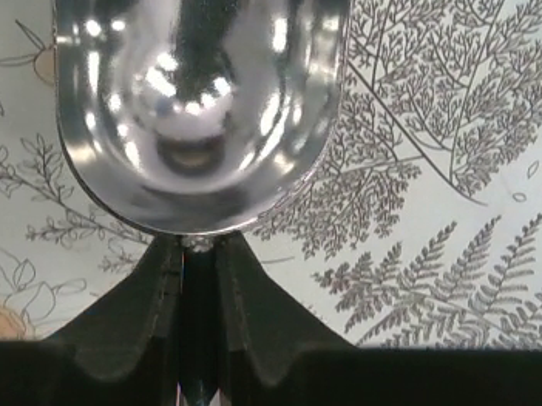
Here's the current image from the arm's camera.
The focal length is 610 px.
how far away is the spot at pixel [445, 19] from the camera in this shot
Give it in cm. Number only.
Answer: 16.9
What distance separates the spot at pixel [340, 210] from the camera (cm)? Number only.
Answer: 20.5
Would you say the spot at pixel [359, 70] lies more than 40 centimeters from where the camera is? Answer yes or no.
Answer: no
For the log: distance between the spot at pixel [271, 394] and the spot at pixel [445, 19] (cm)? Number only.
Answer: 14.9
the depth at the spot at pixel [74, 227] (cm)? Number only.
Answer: 17.7
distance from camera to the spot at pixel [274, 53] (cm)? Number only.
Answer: 12.3
